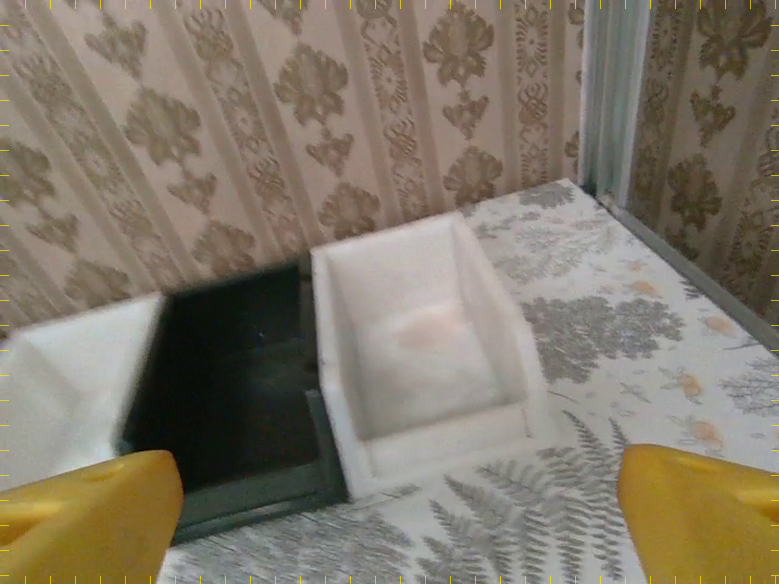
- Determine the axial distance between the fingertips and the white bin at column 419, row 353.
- ~0.249 metres
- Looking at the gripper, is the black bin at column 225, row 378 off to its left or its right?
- left
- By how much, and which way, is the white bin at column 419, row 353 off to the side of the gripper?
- right 0.021 metres
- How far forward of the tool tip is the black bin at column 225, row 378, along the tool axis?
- ~0.259 metres
